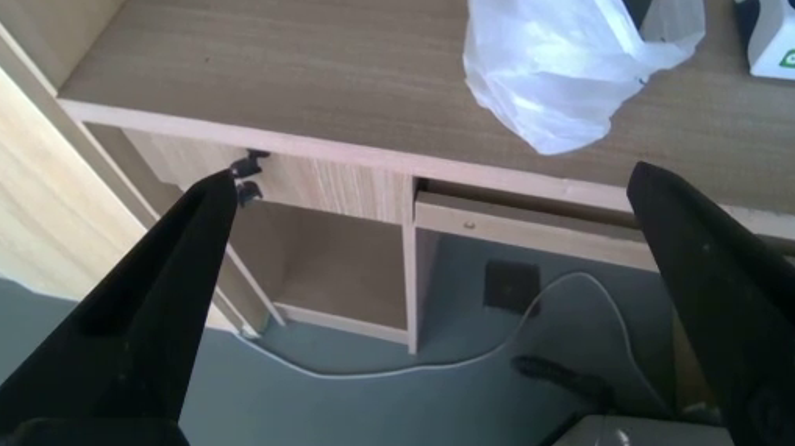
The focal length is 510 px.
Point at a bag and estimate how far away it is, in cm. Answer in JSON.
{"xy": [561, 61], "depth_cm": 32.2}
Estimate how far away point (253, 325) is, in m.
1.004
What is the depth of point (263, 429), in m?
0.968
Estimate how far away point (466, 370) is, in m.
1.007
